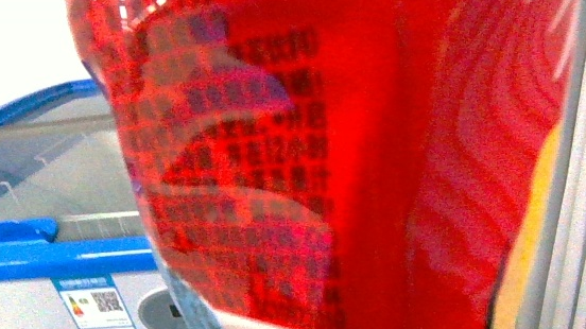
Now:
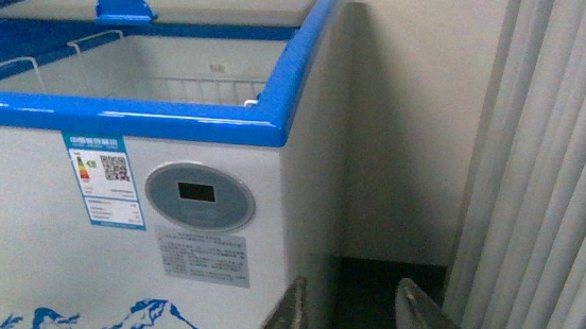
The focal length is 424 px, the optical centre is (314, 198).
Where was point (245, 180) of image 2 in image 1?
hidden
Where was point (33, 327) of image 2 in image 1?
out of view
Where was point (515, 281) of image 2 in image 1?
out of view
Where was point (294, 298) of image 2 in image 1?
on the gripper
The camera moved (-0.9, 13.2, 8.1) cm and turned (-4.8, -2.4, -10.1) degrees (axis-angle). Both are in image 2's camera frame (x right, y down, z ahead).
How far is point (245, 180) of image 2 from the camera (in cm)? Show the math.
Match in image 1: hidden, so can't triangulate
Depth by eye ≈ 39.6 cm
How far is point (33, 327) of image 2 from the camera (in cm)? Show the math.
Match in image 1: out of view, so can't triangulate
Depth by eye ≈ 56.6 cm
